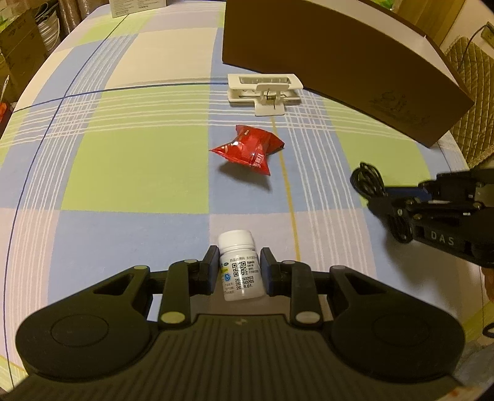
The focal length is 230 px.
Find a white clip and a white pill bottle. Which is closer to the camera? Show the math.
White clip: pixel (262, 91), depth ≈ 22.9 cm
White pill bottle: pixel (239, 268), depth ≈ 13.9 cm
Compare the depths: 13.9 < 22.9
Answer: white pill bottle
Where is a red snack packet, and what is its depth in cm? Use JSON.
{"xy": [247, 148], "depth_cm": 18.0}
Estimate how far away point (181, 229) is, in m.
0.179
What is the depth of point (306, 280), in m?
0.085
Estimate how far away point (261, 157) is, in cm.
18.0
